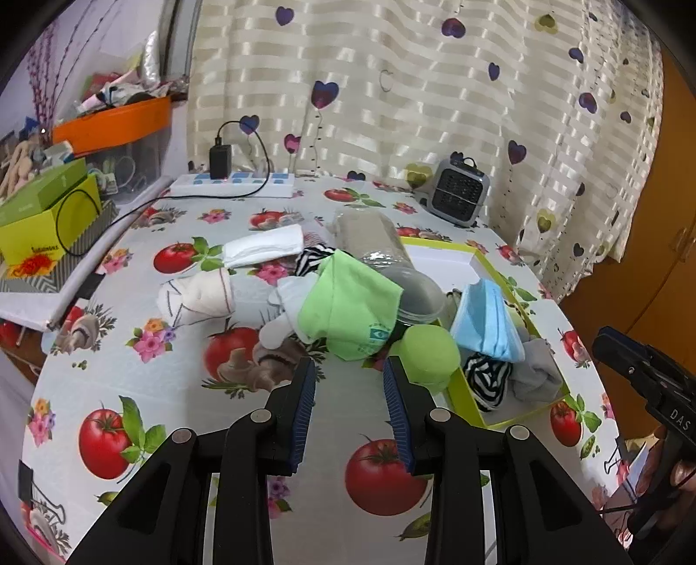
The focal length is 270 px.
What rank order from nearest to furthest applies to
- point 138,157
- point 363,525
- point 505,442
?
1. point 505,442
2. point 363,525
3. point 138,157

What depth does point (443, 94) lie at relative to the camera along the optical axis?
464mm

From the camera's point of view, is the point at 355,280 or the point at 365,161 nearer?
the point at 355,280

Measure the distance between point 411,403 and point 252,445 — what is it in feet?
0.18

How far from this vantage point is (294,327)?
0.766ft

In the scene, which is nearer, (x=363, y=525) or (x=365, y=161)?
(x=363, y=525)

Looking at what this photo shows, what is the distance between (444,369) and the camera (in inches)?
7.58

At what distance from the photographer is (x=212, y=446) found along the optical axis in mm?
66

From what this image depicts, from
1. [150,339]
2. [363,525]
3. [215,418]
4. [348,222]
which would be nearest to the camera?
[363,525]

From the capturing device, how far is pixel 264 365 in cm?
23.1

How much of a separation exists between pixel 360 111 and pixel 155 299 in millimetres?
523

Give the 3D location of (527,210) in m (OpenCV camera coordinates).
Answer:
(0.474, -0.224, 0.564)

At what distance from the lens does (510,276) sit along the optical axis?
0.44m

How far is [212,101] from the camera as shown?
16.39 inches

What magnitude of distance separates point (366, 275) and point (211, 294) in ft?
0.48

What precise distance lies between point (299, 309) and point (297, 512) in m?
0.17

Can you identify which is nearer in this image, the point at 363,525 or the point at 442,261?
the point at 363,525

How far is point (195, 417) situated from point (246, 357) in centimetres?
7.5

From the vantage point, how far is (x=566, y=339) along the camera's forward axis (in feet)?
1.10

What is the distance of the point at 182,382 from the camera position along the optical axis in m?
0.20

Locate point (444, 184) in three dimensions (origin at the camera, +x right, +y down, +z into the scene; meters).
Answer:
(0.207, -0.235, 0.510)

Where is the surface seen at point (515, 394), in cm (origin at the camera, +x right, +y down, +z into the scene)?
(18.7, 11.1, 24.1)

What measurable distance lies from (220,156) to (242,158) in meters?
0.12
